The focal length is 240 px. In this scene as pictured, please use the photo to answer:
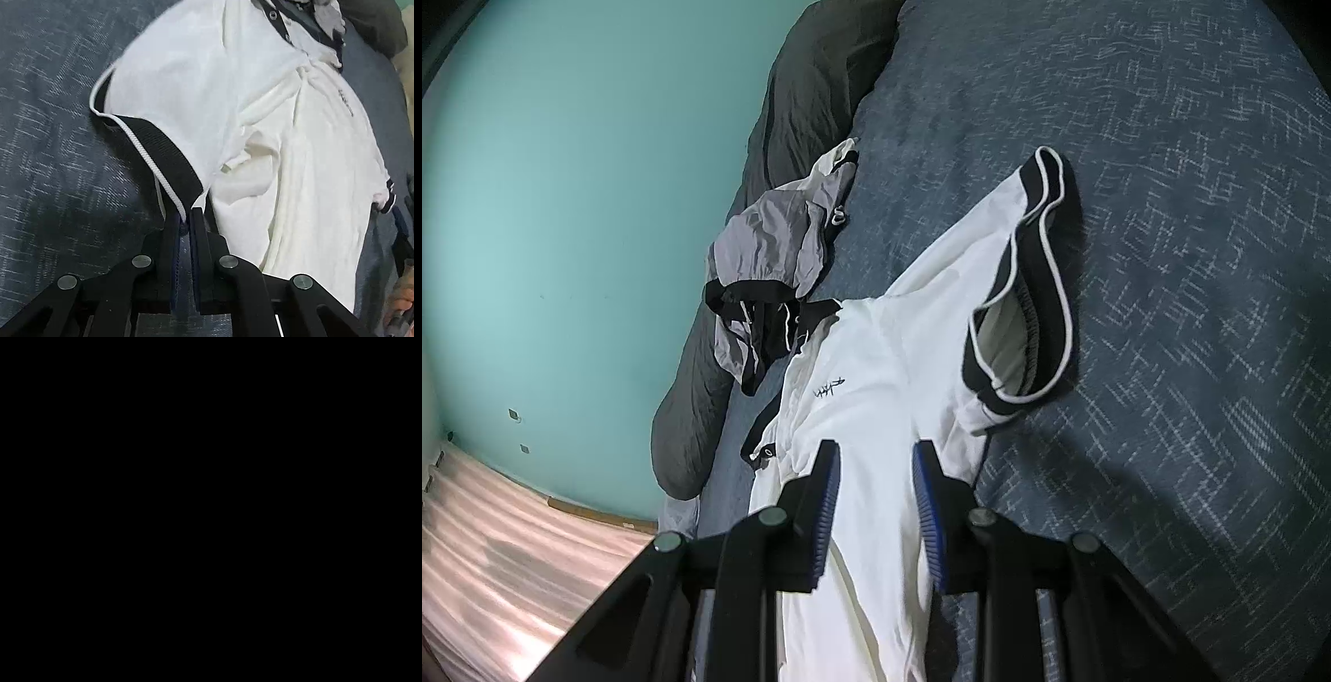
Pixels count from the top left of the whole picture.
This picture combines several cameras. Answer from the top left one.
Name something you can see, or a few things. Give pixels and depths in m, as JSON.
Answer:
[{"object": "white polo shirt", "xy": [260, 117], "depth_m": 0.217}]

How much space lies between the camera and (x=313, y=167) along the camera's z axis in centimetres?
24.6

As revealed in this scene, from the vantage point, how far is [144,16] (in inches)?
7.04

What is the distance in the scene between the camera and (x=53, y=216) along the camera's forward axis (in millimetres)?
118

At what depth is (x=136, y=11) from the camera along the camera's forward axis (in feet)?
0.574

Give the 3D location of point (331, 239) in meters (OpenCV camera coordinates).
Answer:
(0.143, 0.083, 0.240)

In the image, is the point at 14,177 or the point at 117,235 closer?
the point at 14,177

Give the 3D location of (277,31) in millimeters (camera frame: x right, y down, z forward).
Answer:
(109, -197, 299)

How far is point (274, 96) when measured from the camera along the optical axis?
0.238 meters

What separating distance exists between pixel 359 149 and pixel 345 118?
0.183 feet

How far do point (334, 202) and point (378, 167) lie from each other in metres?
0.229

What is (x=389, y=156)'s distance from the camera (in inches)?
19.48

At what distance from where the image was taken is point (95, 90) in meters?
0.141

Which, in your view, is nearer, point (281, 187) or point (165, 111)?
point (165, 111)

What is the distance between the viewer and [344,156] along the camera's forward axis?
299 mm

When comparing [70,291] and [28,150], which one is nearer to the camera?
[70,291]

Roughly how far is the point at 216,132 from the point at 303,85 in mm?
184

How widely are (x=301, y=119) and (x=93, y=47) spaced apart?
0.744ft
